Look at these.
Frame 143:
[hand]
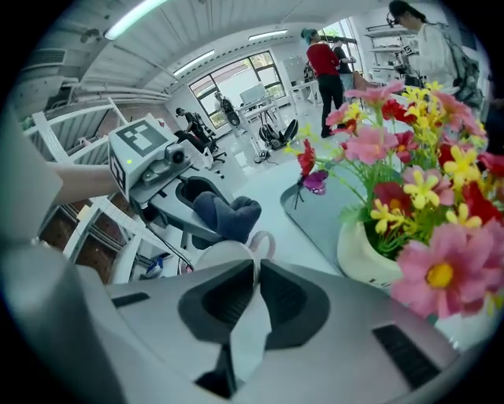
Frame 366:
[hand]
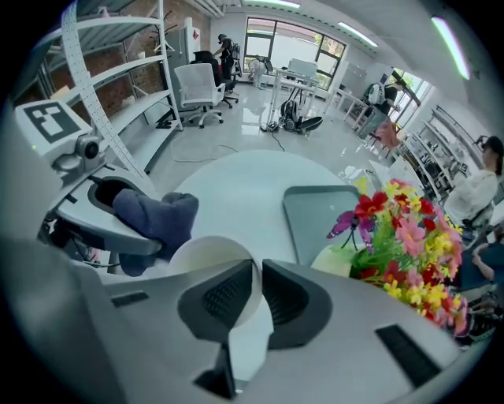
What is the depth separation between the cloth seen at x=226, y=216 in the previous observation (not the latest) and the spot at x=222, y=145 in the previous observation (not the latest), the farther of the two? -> About 3.115 m further away.
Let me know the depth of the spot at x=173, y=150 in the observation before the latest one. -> Roughly 0.139 m.
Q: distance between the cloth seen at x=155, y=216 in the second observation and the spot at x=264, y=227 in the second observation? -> About 0.162 m apart.
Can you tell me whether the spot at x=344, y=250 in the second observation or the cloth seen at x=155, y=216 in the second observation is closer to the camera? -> The cloth seen at x=155, y=216 in the second observation is nearer the lens.
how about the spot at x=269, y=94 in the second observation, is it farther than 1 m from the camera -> Yes.
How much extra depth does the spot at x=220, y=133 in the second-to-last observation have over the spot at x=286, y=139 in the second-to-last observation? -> 2.056 m farther.
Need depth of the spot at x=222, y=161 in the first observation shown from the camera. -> Roughly 2.318 m.
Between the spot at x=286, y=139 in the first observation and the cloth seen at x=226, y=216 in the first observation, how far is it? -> The distance is about 1.882 m.
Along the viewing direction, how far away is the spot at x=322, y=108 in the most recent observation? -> It's 2.585 m away.
